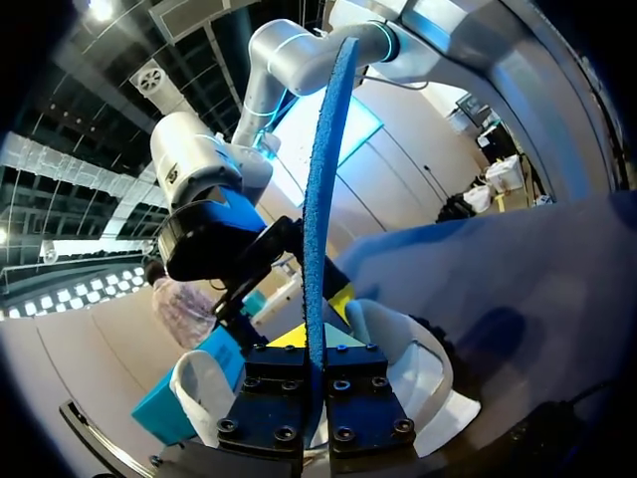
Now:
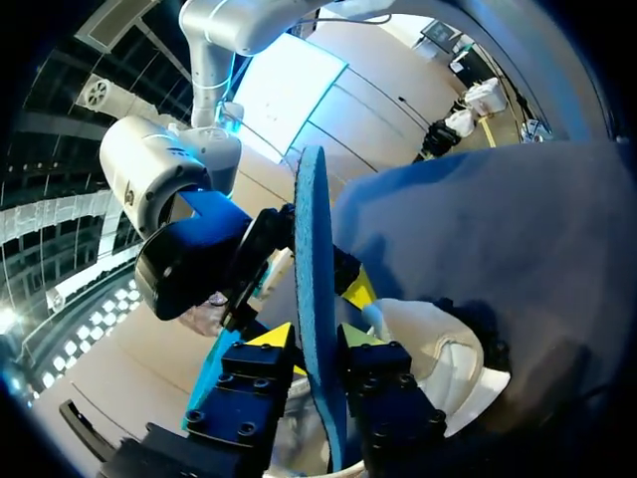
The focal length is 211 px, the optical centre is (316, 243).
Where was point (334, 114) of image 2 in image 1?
[361, 171]
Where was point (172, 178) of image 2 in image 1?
[214, 174]
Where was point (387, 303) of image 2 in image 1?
[368, 304]
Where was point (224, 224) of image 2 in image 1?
[247, 220]
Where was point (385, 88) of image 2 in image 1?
[413, 154]
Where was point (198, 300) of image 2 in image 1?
[206, 274]
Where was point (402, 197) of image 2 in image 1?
[404, 253]
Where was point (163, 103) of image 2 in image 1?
[206, 114]
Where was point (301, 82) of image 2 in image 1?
hidden
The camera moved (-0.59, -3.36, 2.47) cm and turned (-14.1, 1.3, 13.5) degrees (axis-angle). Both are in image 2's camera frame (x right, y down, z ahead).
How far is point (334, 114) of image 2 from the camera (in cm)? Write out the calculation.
Match in image 1: (361, 171)
Lens distortion: too large to triangulate
Estimated depth ≈ 181.0 cm
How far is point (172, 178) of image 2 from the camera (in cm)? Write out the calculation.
Match in image 1: (214, 174)
Lens distortion: too large to triangulate
Estimated depth ≈ 14.4 cm
